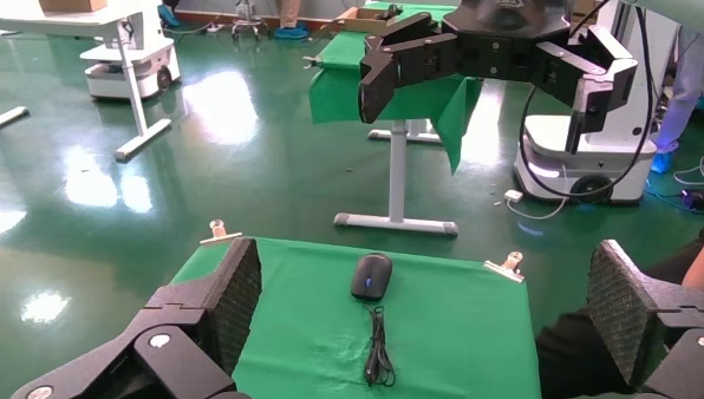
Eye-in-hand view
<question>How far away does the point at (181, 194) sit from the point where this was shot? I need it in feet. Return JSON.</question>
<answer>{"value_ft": 7.8}</answer>
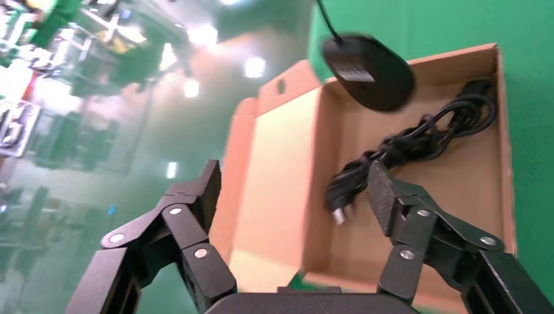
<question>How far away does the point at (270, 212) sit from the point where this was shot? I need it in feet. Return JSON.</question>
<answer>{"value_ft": 1.2}</answer>
